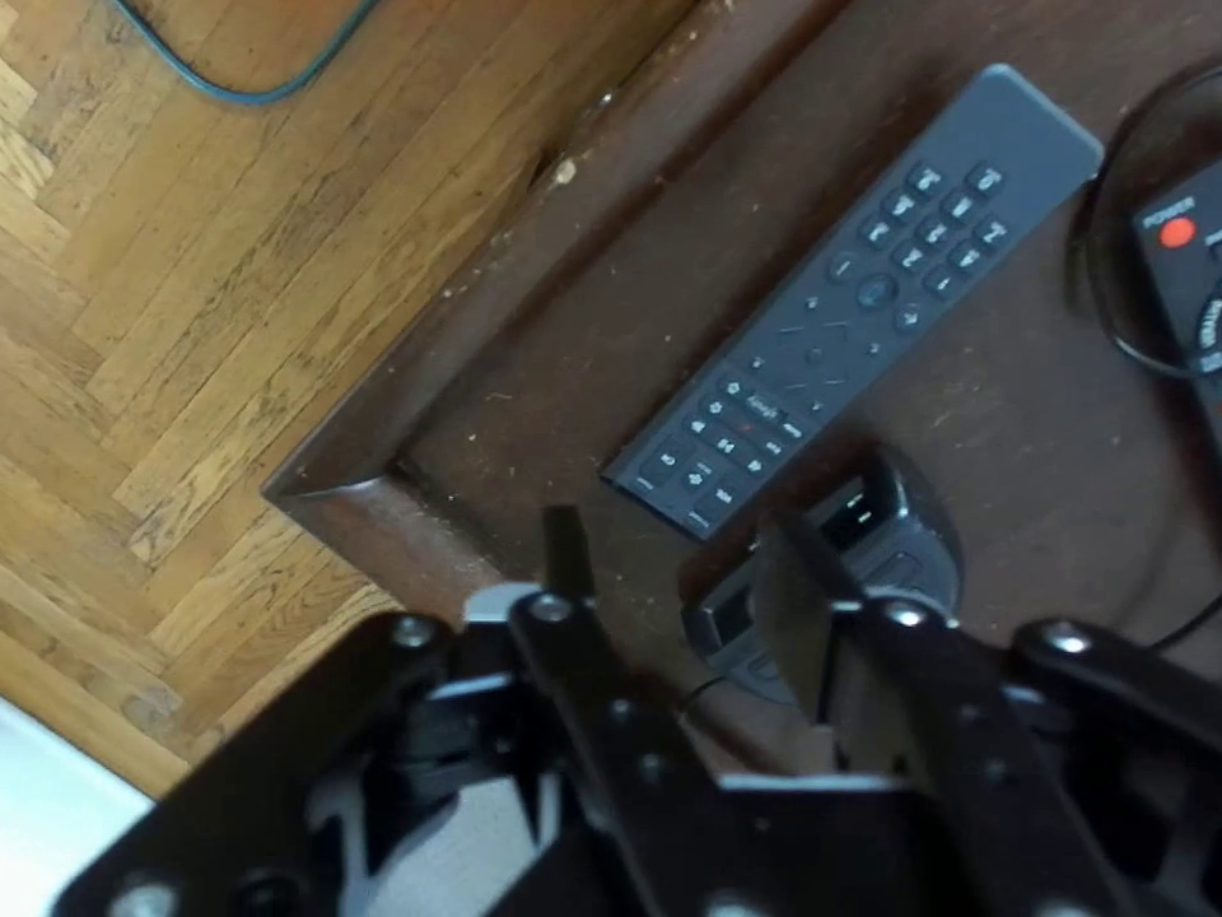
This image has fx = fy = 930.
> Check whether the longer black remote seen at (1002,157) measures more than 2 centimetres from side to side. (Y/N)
Y.
